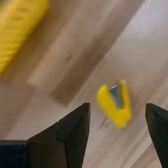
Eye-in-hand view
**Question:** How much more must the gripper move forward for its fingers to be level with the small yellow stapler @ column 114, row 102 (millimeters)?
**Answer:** Around 31mm forward.

